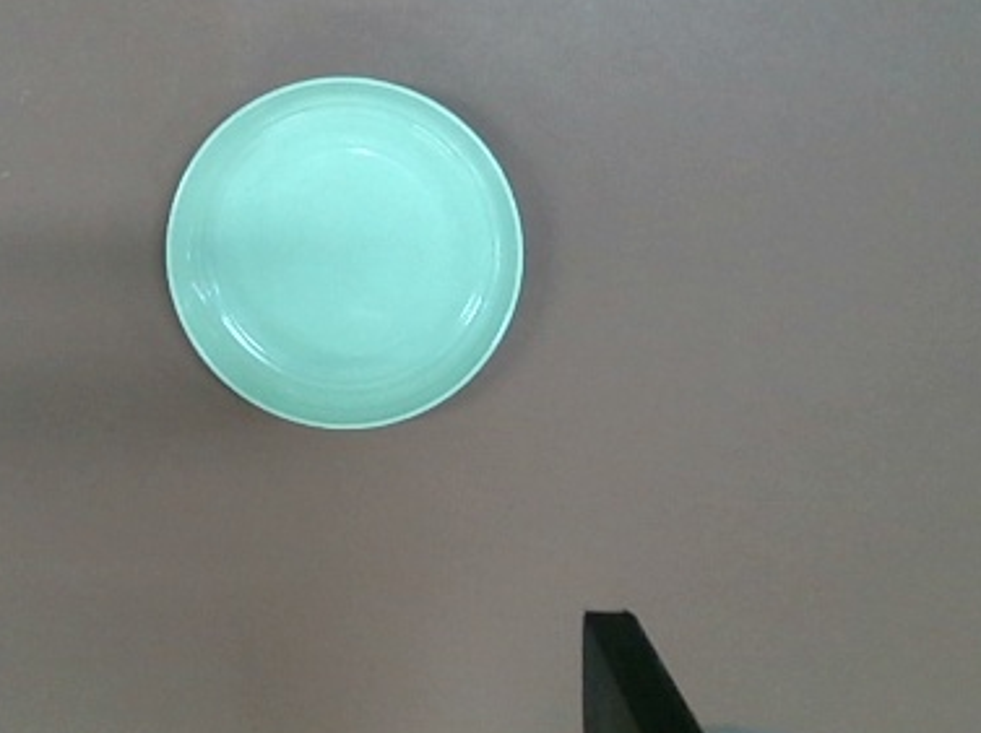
- Ignore everything else; how wide is the plate at column 342, row 230? I need it in cm. Roughly is fine.
- 20cm
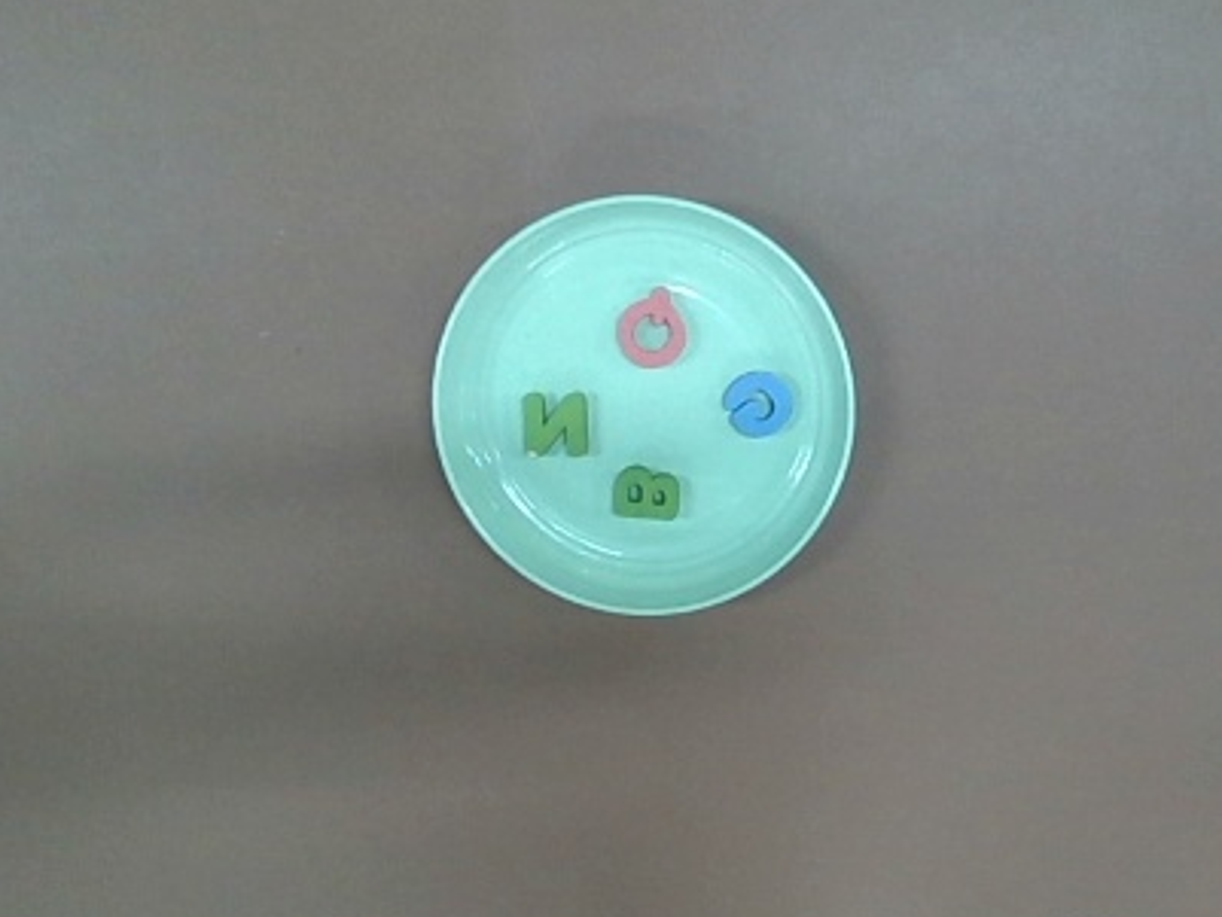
- Ignore everything else; how wide is the mint green plate at column 644, row 367? I need it in cm. Roughly is fine.
- 20cm
